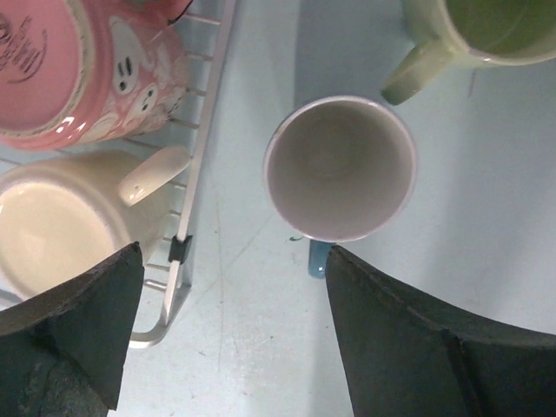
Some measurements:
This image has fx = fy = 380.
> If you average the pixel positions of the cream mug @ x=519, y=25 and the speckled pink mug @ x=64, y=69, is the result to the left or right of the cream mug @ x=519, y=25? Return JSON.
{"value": "left"}
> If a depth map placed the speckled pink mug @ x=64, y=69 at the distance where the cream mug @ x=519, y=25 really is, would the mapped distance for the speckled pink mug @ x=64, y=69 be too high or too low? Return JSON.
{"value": "too high"}
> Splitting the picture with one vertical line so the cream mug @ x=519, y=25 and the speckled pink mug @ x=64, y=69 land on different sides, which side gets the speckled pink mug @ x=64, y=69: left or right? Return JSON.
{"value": "left"}
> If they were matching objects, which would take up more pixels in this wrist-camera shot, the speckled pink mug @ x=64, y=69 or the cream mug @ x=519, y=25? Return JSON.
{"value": "the speckled pink mug"}
